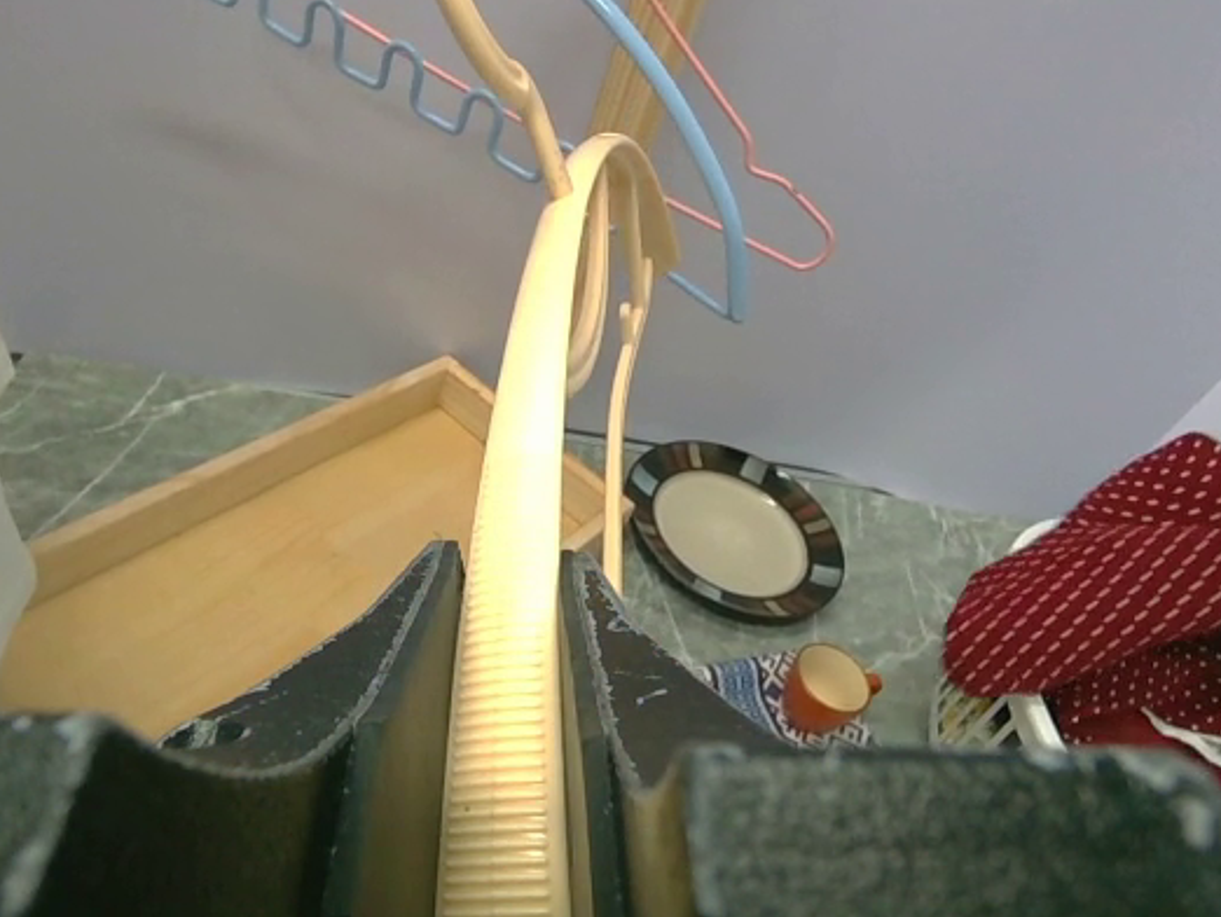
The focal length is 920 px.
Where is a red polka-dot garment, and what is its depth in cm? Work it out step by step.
Pixel: (1154, 604)
Opposite edges: (1123, 715), (1141, 458)
Size in pixels = √((1141 − 1123)² + (715 − 458)²) = 258 px
Actual size ≈ 18.7 cm
Distance from the camera = focal length × actual size / size in pixels = 920 × 18.7 / 258 = 66.7 cm
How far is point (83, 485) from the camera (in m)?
0.708
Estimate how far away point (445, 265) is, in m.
0.811
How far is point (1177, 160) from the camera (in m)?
0.772
